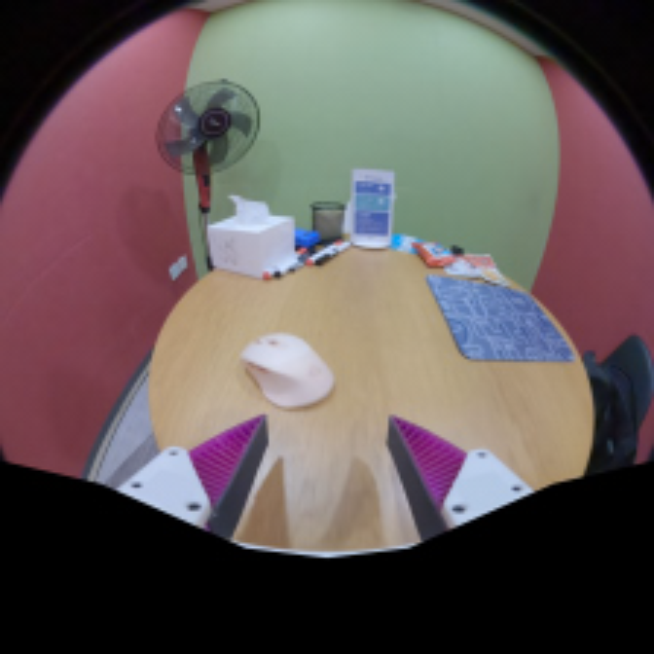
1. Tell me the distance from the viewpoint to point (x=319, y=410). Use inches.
9.8 inches
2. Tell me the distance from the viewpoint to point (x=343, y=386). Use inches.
10.8 inches
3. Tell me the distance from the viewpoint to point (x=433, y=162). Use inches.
41.9 inches
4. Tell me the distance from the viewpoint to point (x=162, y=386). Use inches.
10.0 inches
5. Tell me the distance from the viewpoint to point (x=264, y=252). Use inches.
17.4 inches
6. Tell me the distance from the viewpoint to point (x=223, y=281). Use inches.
18.1 inches
